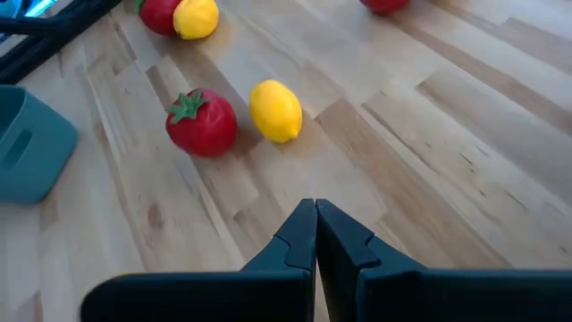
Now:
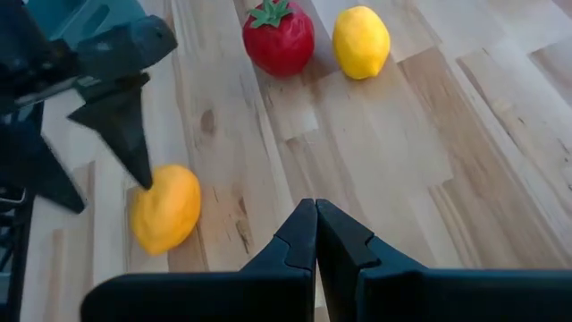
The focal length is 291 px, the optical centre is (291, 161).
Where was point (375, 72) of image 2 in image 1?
[295, 133]
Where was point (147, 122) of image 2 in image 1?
[93, 233]
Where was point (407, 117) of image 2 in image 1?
[334, 166]
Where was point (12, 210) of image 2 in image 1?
out of view
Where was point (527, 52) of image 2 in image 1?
[414, 86]
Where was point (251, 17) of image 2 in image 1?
[170, 114]
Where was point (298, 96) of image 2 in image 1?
[234, 170]
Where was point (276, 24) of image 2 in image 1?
[194, 116]
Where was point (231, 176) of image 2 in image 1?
[188, 266]
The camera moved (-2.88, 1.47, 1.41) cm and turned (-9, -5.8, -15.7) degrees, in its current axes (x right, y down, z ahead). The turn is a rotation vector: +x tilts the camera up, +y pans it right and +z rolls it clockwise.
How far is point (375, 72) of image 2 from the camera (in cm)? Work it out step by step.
In image 1: (295, 133)
Lens distortion: small
Corrected for the turn = (295, 133) rotated by (9, 5.8, 15.7) degrees = (339, 92)
Disparity in x = 339 - 375 = -36 px
Pixels from centre = 339 - 291 = 48 px
Depth = (focal length · move right - pixels from centre · move ahead) / disparity = (291 · (-2.88) - 48 · 1.41) / (-36) = (-838.08 - 67.68) / (-36) = -905.76 / (-36) = 25.2 cm
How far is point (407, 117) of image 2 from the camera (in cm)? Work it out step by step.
In image 1: (334, 166)
Lens distortion: small
Corrected for the turn = (334, 166) rotated by (9, 5.8, 15.7) degrees = (368, 136)
Disparity in x = 368 - 407 = -39 px
Pixels from centre = 368 - 291 = 77 px
Depth = (focal length · move right - pixels from centre · move ahead) / disparity = (291 · (-2.88) - 77 · 1.41) / (-39) = (-838.08 - 108.57) / (-39) = -946.65 / (-39) = 24.3 cm
